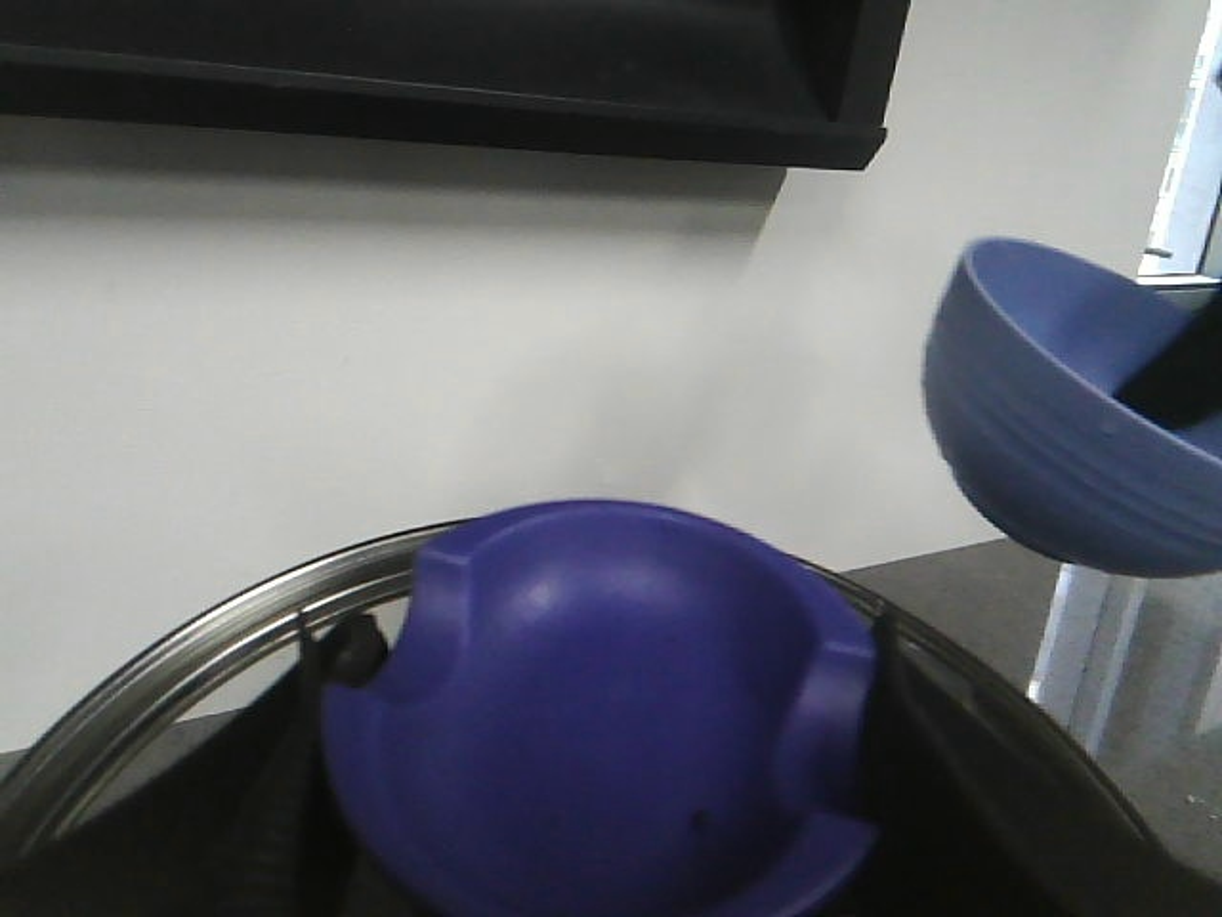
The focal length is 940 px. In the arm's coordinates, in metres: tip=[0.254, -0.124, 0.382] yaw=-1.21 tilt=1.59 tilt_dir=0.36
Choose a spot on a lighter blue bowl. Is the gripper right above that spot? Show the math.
Lighter blue bowl: pixel (1075, 472)
Spot straight below the gripper: (608, 688)
Offset right in the image ≈ 0.130 m
Offset up in the image ≈ 0.138 m
Image right, in the arm's axes = (cos(yaw), sin(yaw)) = (cos(-1.21), sin(-1.21)) = (0.353, -0.936)
Image up, in the arm's axes = (-sin(yaw), cos(yaw)) = (0.936, 0.353)
Move = offset right × image right + offset up × image up = 0.130 × (0.353, -0.936) + 0.138 × (0.936, 0.353) = (0.175, -0.073) m
Goal = tip + move = (0.254, -0.124) + (0.175, -0.073) = (0.429, -0.197) m
Length of the move = √(0.175² + (-0.073)²) = 0.190 m
Lined up (within 0.02 m)? 0.190 ≥ 0.02, so no
